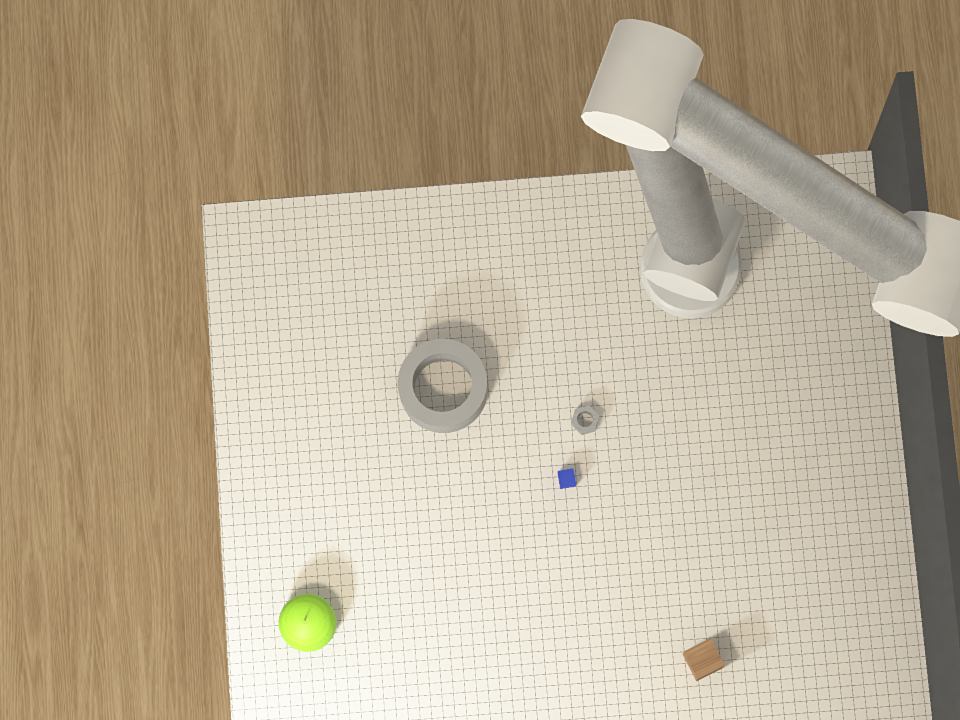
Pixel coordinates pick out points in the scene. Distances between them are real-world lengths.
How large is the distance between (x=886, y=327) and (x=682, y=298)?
267mm

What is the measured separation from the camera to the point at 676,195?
3.242m

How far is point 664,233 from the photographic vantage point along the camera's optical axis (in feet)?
11.175

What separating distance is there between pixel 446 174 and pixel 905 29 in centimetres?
78.3

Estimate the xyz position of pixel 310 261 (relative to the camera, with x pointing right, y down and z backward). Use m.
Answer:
(-0.220, -0.128, -3.709)

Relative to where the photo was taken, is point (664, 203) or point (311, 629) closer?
point (664, 203)

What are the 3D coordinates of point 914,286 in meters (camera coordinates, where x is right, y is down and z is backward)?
(0.464, -0.079, -3.051)

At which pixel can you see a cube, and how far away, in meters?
[703,659], 3.553 meters

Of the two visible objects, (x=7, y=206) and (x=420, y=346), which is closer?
(x=420, y=346)

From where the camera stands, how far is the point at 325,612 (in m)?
3.560

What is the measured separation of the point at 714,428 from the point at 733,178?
2.282 ft

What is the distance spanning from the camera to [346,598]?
3.620m

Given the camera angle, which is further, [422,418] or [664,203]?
[422,418]

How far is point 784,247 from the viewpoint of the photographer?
12.121 ft

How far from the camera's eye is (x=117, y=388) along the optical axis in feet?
14.963

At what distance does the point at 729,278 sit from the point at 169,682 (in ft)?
4.248

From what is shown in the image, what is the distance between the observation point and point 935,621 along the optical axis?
346.6 cm

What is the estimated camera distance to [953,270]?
10.027ft
